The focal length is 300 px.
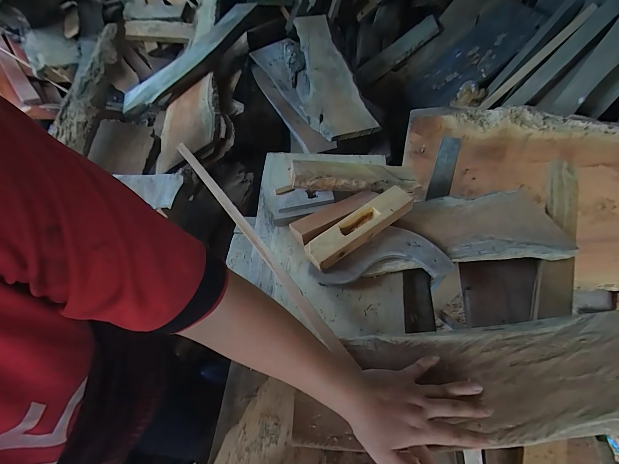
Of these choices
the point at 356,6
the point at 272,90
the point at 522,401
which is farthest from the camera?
the point at 356,6

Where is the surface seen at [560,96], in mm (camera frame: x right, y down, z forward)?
(876, -474, 1046)

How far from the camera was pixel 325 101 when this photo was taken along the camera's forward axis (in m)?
1.231

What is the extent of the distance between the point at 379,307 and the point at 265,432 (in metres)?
0.244

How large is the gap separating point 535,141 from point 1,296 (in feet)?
3.588

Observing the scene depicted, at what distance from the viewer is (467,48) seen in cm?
132.4

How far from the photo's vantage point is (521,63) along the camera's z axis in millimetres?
1137

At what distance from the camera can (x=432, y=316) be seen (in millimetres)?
501

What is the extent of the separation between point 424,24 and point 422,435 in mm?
1836

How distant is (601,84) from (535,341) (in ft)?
3.764

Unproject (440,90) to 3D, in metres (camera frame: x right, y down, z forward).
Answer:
(0.602, -0.649, 1.376)

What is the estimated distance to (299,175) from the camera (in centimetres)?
55.6

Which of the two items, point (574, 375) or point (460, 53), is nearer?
point (574, 375)

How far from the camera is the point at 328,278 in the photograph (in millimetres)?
498

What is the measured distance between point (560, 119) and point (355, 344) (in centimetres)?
87.9

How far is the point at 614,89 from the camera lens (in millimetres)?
1014

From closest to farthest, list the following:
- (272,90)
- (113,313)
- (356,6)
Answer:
(113,313), (272,90), (356,6)

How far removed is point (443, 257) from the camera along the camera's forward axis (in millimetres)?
493

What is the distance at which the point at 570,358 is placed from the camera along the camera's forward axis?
0.369 m

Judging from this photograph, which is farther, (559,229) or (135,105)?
(135,105)

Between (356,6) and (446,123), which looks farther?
(356,6)

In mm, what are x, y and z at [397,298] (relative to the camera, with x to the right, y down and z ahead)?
(145, 110, 497)

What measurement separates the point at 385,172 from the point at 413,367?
1.234 feet
